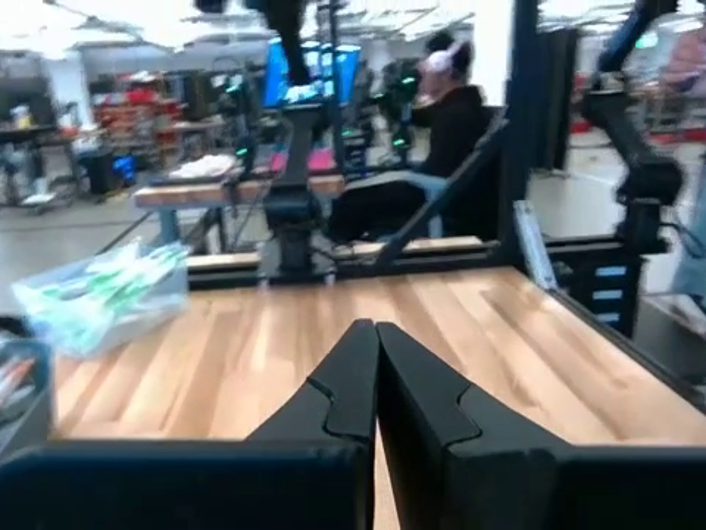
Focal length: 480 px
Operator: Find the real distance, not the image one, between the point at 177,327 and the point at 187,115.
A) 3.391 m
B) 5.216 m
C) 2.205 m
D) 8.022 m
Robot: B) 5.216 m
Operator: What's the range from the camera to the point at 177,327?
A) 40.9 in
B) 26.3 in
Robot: B) 26.3 in
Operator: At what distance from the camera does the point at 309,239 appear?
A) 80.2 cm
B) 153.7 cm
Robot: A) 80.2 cm
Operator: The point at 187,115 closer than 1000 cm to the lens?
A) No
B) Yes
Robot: B) Yes
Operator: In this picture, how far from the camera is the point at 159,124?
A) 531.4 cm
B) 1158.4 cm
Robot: A) 531.4 cm
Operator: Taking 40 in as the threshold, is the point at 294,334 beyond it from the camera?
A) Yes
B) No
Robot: B) No
